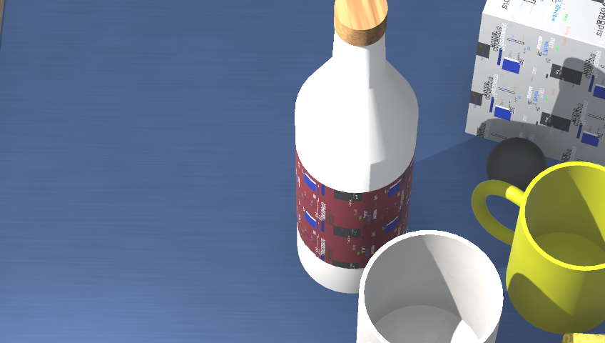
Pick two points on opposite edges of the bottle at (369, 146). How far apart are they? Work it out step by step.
Physical span ≈ 7.4 cm
Edges: (295, 146), (415, 146)
Apparent span = 415 - 295 = 120 px
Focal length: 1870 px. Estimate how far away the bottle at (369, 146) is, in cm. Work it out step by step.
Depth = focal length · physical span / apparent span = 1870 · 7.4 / 120 = 115.3 cm
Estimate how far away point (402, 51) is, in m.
1.385
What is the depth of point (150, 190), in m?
1.331
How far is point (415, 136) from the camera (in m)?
1.155
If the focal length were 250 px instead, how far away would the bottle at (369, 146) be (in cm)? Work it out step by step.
Depth = focal length · physical span / apparent span = 250 · 7.4 / 120 = 15.4 cm
